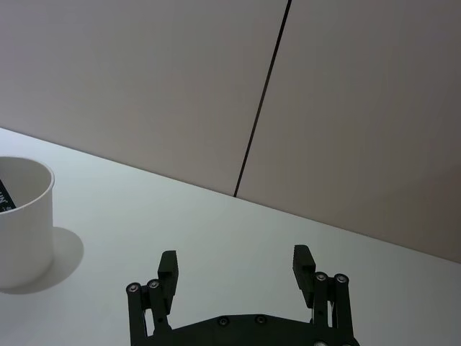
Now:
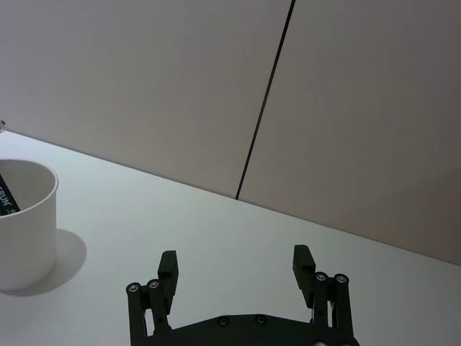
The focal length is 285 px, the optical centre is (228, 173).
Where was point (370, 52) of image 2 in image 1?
[370, 49]
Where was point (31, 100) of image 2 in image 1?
[27, 97]
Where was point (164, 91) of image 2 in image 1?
[162, 88]
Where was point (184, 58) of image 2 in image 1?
[182, 54]
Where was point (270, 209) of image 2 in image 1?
[269, 207]
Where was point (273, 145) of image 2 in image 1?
[272, 143]
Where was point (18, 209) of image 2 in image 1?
[14, 206]
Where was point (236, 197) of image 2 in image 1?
[234, 195]
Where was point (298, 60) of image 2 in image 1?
[297, 57]
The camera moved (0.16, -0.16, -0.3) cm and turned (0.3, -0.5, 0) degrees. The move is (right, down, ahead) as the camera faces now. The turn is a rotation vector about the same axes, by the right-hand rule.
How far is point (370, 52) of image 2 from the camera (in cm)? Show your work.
Match in image 1: (370, 49)
Lens distortion: small
With the camera's turn undone = (370, 49) rotated by (-0.3, 0.5, 0) degrees = (373, 50)
Disparity in x = 373 − 370 = 3 px, too small to triangulate
Estimated depth ≈ 33.6 cm
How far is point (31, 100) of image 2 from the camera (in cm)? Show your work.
Match in image 1: (27, 97)
Lens distortion: small
With the camera's turn undone = (27, 97) rotated by (-0.3, 0.5, 0) degrees = (31, 99)
Disparity in y = 99 − 100 = -1 px, too small to triangulate
Estimated depth ≈ 46.7 cm
